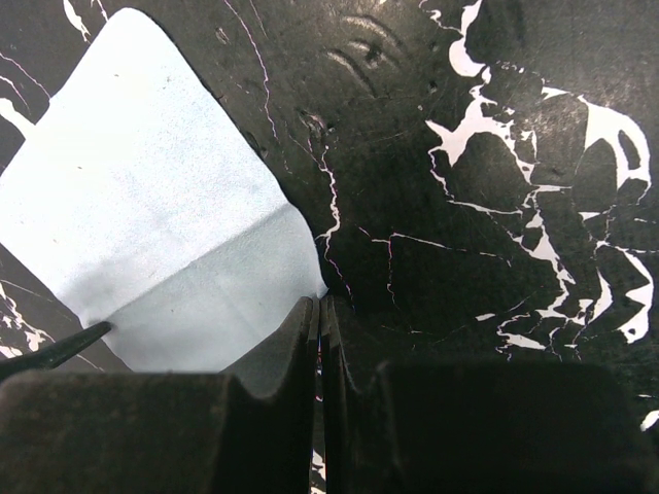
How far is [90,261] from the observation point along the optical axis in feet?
0.585

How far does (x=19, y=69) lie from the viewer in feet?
0.459

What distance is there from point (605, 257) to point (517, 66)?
0.062m

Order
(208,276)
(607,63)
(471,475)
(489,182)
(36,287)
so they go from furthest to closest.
(36,287), (208,276), (489,182), (607,63), (471,475)

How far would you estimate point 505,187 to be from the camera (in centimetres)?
11.6

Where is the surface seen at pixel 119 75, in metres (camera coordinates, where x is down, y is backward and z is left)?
(-0.057, -0.131, 0.069)

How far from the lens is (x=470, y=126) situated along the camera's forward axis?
111 millimetres

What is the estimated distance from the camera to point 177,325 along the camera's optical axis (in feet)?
0.604

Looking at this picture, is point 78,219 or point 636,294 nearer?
point 636,294

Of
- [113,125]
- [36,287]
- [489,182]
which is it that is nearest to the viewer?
[489,182]

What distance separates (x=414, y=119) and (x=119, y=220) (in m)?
0.121

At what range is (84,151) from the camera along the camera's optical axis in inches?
5.89

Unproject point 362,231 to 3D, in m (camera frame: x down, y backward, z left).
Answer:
(-0.007, -0.136, -0.011)

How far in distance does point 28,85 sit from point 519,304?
7.33 inches

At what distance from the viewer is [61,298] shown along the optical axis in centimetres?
19.8

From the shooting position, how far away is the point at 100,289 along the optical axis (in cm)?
18.6

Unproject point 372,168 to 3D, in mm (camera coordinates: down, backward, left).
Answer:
(-25, -124, -13)

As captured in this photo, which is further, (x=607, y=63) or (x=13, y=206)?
(x=13, y=206)

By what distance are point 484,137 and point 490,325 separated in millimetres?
66

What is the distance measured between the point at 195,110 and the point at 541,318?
0.132 metres

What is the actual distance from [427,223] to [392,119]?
0.112 ft

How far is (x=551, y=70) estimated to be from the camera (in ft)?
0.326
